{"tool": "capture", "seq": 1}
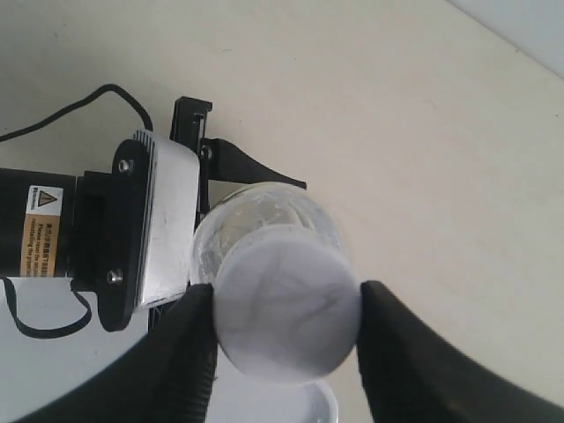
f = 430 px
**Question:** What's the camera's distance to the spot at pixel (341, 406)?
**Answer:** 31.7cm

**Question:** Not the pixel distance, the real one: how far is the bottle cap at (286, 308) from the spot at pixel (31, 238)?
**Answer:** 16.2cm

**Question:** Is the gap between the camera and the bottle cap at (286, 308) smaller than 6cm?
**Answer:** no

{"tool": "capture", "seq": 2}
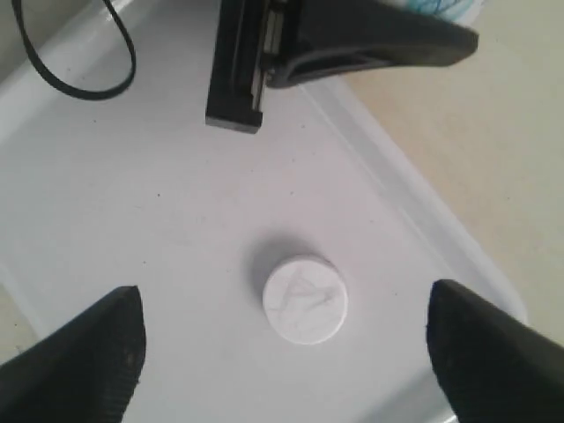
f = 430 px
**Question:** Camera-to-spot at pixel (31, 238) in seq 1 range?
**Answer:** 21.3cm

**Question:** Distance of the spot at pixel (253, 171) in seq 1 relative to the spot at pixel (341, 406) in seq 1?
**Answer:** 18.4cm

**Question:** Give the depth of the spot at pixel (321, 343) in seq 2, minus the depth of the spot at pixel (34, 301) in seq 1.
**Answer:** -12.3cm

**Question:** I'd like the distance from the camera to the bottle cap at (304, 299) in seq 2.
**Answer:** 20.3cm

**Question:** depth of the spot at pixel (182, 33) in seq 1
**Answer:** 37.1cm

